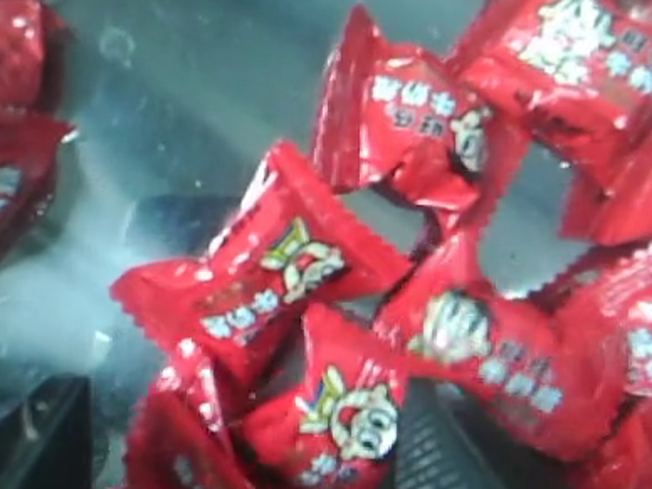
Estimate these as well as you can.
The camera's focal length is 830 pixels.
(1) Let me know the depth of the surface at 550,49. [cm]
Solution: Approximately 13.5 cm.
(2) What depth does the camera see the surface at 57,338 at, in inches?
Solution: Approximately 5.7 in.
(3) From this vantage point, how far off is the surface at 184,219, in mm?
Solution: Approximately 146 mm.
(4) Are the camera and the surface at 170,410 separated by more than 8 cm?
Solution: Yes.
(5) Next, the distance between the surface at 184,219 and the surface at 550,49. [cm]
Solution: Approximately 6.7 cm.
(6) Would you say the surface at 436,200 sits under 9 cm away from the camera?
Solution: No.
